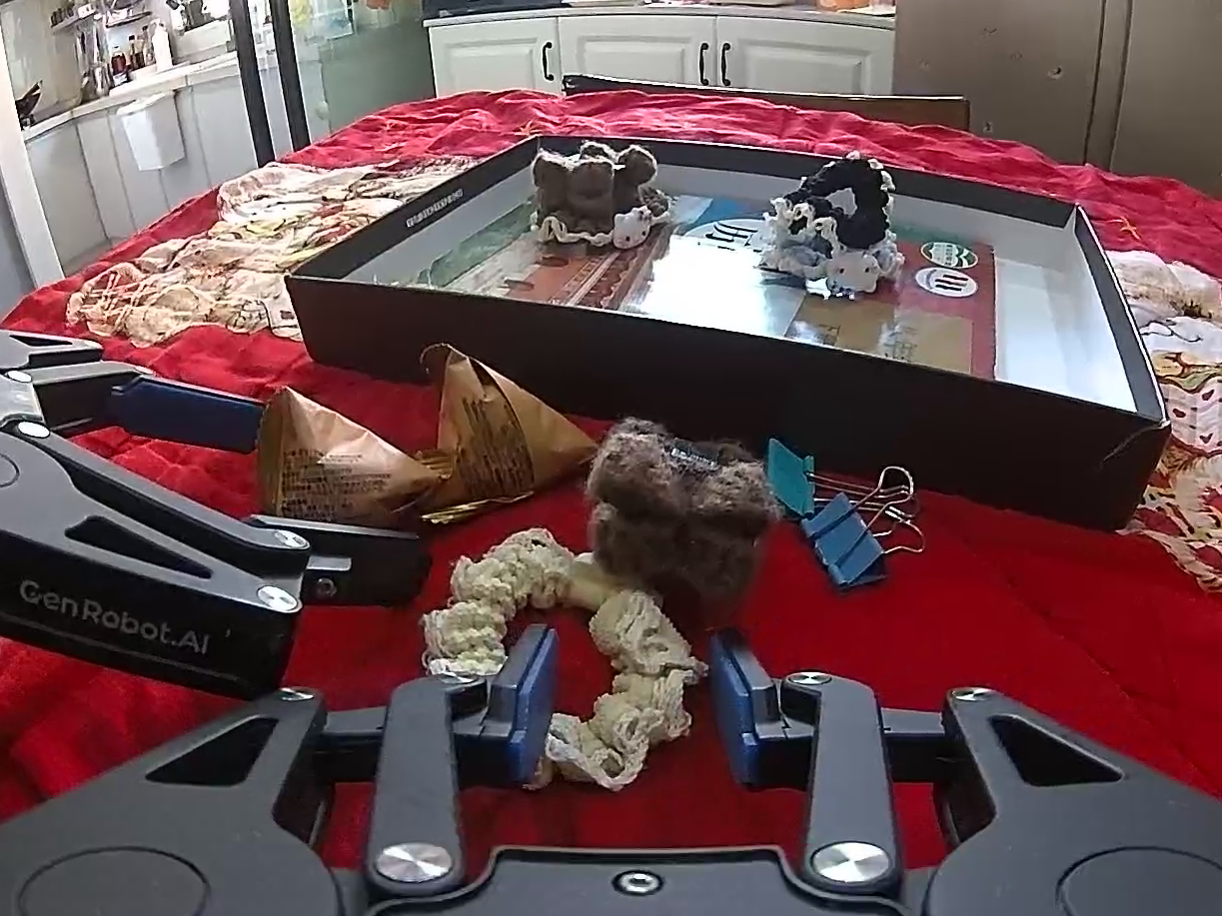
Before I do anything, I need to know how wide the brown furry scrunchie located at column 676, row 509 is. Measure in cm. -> 4.1cm.
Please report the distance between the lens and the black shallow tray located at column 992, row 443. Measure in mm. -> 197mm.
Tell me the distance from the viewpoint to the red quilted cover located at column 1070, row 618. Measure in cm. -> 17.2cm.
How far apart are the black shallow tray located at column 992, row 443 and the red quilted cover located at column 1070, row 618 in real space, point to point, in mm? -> 55mm.
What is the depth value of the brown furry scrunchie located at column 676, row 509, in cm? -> 16.3cm.
